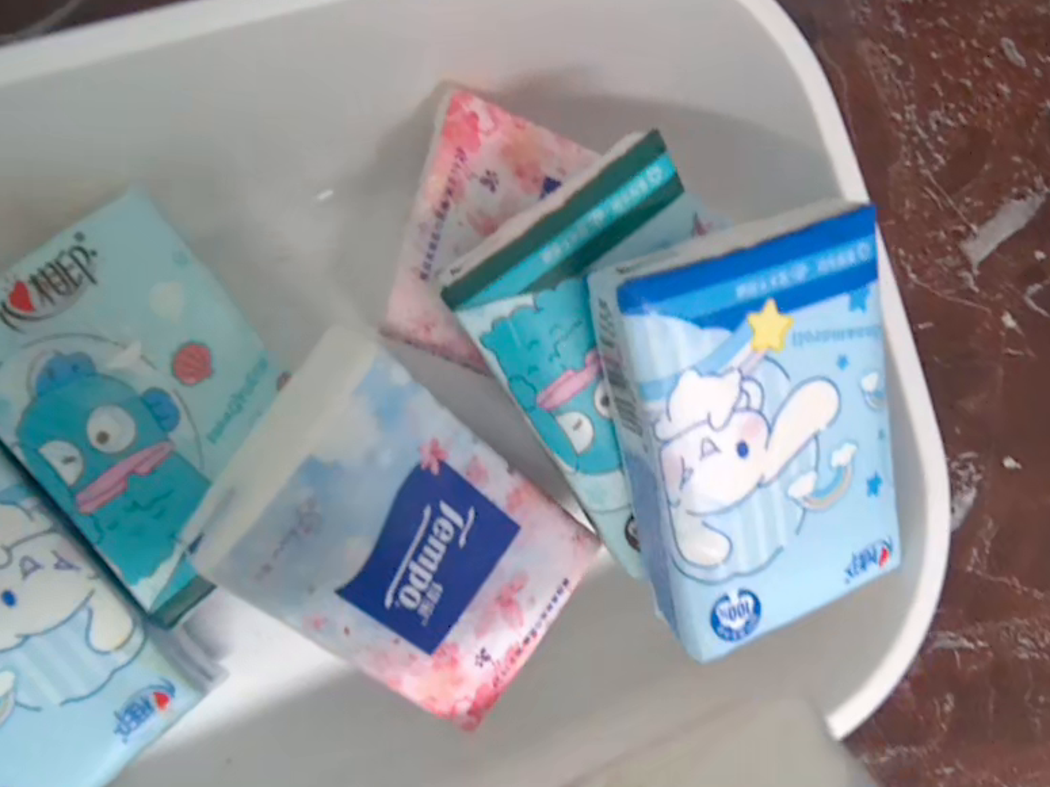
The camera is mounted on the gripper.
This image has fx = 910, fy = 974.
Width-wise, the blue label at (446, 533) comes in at 2.5 centimetres.
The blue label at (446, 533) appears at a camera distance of 18.8 centimetres.
